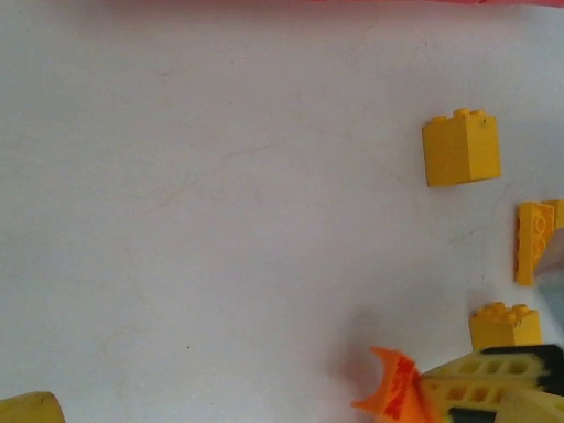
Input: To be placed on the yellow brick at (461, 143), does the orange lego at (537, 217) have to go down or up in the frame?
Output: up
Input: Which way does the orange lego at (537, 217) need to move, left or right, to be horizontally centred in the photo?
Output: left
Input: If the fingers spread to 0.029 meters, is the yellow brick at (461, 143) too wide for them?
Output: yes
